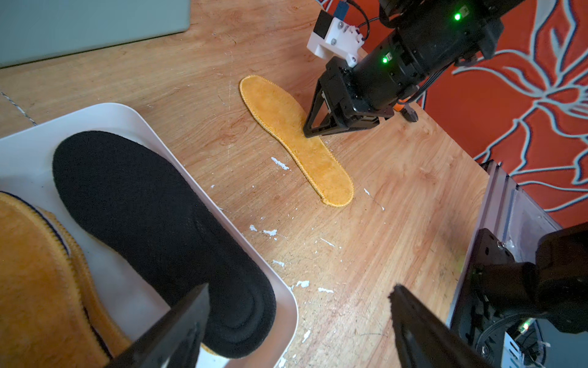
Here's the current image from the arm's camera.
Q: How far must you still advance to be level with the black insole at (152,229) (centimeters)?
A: ~7.6 centimeters
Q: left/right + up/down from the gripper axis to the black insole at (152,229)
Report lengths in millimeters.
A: left: 123 millimeters, down: 27 millimeters
